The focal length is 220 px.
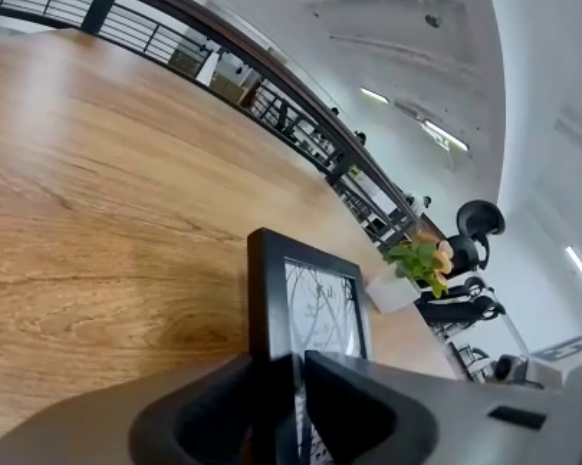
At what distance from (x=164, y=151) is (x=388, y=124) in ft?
20.355

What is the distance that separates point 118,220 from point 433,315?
1706 millimetres

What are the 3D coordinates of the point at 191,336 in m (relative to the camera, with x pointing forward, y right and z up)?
(0.105, -0.055, -0.057)

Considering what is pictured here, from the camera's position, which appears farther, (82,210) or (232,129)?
(232,129)

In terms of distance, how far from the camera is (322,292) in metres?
0.128

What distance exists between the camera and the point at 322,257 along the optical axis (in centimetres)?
13.7

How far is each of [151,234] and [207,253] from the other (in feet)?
0.144

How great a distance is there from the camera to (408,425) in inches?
1.59

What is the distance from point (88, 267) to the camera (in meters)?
0.086

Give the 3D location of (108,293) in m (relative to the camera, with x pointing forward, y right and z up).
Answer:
(0.087, -0.093, -0.030)

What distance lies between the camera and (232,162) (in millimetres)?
320

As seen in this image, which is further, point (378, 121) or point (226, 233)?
point (378, 121)

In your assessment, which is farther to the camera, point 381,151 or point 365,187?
point 381,151

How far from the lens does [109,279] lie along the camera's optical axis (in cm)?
9.2

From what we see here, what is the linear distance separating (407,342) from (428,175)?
5.532m

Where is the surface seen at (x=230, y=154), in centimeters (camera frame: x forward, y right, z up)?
(34.3, -9.9, 13.1)

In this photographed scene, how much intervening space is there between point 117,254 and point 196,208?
0.090 metres

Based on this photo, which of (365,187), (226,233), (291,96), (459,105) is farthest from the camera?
(459,105)

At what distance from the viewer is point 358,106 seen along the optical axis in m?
5.544

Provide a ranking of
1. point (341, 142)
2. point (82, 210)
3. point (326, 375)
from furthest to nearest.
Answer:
point (341, 142) → point (82, 210) → point (326, 375)

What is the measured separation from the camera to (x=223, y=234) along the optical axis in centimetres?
18.7

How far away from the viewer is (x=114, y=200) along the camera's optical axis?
0.126m

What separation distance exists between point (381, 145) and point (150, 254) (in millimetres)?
6141
